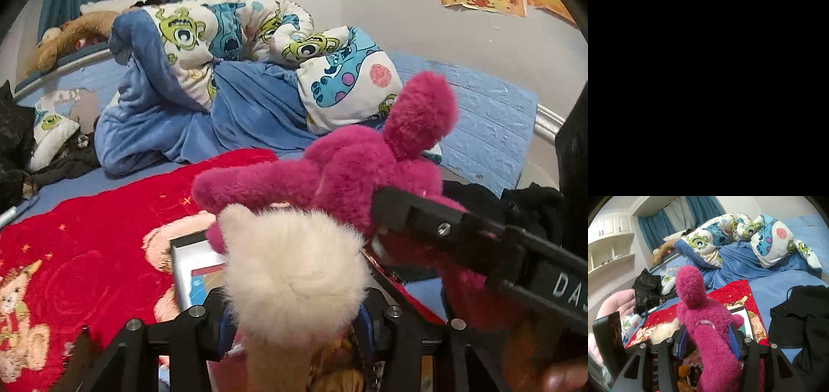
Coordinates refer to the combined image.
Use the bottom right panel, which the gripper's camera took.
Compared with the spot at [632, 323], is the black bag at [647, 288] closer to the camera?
Nope.
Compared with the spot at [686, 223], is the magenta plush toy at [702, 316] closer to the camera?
Yep.
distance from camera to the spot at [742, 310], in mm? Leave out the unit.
313
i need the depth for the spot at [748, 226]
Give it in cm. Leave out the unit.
52.6
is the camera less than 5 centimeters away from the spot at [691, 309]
Nope.
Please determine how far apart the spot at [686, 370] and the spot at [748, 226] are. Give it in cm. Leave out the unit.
92.5
